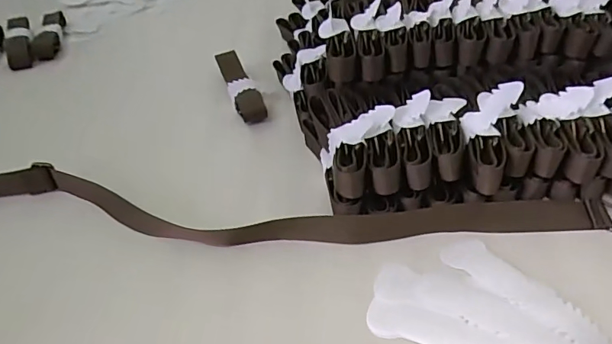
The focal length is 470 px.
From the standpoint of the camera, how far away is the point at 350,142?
0.523 m

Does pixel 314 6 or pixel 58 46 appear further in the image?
pixel 58 46

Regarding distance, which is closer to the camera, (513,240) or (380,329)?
(380,329)

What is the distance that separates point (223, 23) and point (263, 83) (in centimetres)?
29.7

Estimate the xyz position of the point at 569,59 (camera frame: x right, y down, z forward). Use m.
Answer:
(0.371, -0.159, 0.639)

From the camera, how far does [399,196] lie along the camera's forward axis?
520 millimetres

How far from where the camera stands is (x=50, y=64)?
3.065 ft

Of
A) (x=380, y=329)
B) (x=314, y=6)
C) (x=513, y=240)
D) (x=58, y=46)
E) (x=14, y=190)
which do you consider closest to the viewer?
(x=380, y=329)

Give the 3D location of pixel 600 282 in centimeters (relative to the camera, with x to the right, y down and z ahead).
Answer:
(29.8, 11.2, 45.4)

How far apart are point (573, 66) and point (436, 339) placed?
444 millimetres

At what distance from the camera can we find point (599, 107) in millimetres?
537

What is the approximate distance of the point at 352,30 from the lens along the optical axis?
668 millimetres

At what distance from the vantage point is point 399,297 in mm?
454

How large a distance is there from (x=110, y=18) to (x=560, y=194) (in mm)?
994

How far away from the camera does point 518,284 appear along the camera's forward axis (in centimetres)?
44.7

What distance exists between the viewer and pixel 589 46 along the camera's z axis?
621 millimetres

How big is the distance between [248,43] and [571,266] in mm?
687

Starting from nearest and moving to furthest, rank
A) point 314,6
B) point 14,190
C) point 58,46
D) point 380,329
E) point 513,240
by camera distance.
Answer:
point 380,329 → point 513,240 → point 14,190 → point 314,6 → point 58,46

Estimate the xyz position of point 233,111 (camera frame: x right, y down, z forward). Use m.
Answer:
(-0.110, -0.093, 0.730)

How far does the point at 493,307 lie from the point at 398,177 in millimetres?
165

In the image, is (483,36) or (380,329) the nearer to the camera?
(380,329)

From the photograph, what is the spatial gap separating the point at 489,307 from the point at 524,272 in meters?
0.065

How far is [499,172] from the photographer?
1.597 feet
